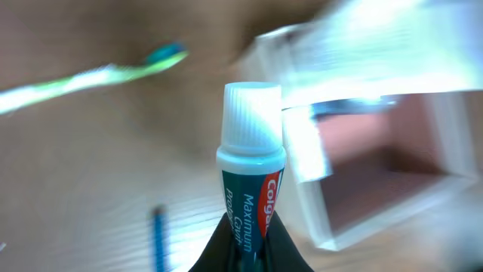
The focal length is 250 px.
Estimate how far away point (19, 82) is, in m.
0.218
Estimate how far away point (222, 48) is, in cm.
27.6
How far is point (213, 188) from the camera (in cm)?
27.1
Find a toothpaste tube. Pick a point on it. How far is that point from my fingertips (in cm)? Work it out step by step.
Where the fingertips would meet: at (241, 223), depth: about 9.5 cm
Toothpaste tube: at (250, 153), depth: about 6.5 cm
Forward = object depth - fingertip depth = 6.5 - 9.5 = -3.0 cm
Right of the fingertips: about 0.3 cm
Down from the fingertips: about -2.9 cm
Total distance = sqrt(forward^2 + right^2 + down^2) = sqrt((-3.0)^2 + 0.3^2 + (-2.9)^2) = 4.2 cm
